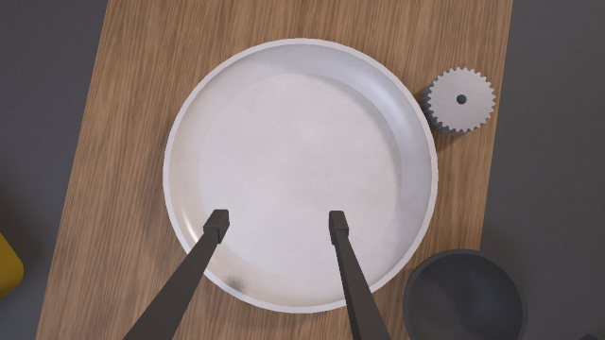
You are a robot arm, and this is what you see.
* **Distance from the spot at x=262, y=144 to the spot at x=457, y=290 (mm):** 175 millimeters
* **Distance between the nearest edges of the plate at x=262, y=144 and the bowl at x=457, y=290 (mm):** 6 millimeters
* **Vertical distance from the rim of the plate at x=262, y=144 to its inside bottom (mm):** 14 millimeters
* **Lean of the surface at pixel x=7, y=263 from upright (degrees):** 0 degrees
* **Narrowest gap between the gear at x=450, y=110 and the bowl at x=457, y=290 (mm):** 78 millimeters
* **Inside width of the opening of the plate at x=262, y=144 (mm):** 183 millimeters
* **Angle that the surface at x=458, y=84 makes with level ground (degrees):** 0 degrees
